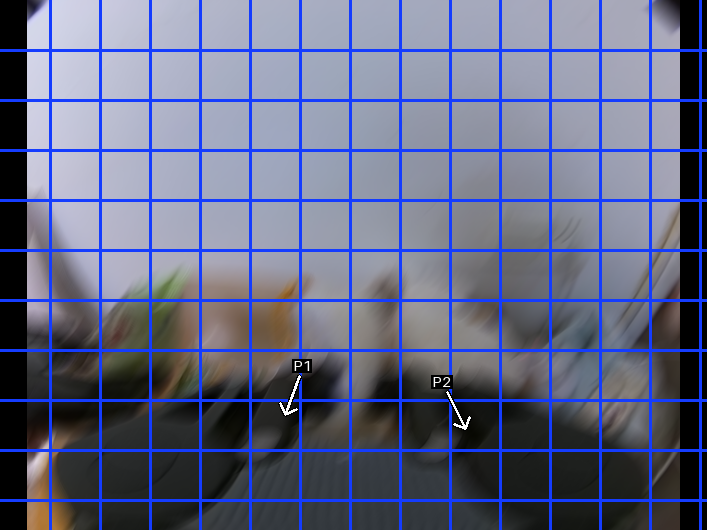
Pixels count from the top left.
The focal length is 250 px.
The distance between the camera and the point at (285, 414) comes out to 6.4cm.
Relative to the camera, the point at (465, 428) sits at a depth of 6.7cm.
